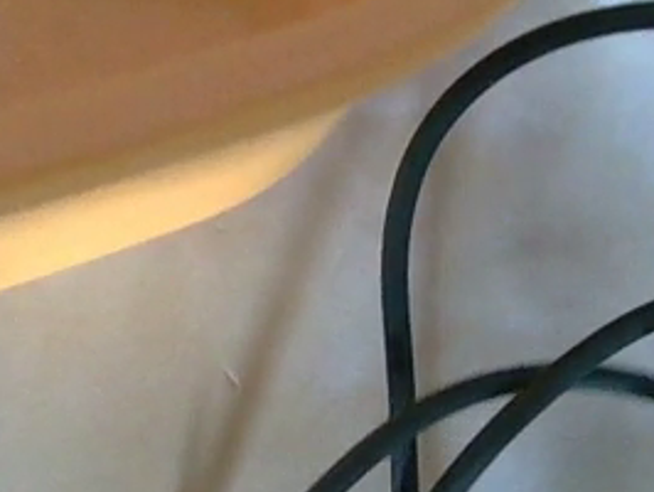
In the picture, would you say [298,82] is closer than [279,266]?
Yes

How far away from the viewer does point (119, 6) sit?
132 millimetres

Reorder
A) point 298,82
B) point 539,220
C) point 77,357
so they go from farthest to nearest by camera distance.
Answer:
point 539,220, point 77,357, point 298,82

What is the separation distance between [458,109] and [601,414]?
46mm

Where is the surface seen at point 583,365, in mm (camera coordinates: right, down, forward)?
(34, 16, 132)

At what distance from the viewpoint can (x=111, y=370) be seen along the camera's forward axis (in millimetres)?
120

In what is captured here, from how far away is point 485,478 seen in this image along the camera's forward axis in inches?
4.99

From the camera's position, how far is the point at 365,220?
13.4 centimetres

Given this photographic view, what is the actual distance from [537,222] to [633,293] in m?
0.016

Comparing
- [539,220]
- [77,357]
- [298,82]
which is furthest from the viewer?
[539,220]

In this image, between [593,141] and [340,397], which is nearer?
[340,397]

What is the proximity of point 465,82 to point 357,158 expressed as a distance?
0.063 ft

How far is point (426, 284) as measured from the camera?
0.133 meters

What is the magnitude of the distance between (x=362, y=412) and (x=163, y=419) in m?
0.026

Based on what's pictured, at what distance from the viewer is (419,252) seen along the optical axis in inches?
5.30

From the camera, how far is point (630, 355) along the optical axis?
137 millimetres

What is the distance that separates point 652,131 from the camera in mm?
149

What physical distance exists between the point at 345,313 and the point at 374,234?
0.040ft

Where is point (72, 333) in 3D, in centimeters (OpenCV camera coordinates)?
(-3.2, 1.1, 12.0)

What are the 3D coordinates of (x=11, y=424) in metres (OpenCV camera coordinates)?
(-0.039, 0.022, 0.115)

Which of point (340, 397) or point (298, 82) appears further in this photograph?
point (340, 397)

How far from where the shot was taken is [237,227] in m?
0.130

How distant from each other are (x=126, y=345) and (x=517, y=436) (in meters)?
0.052
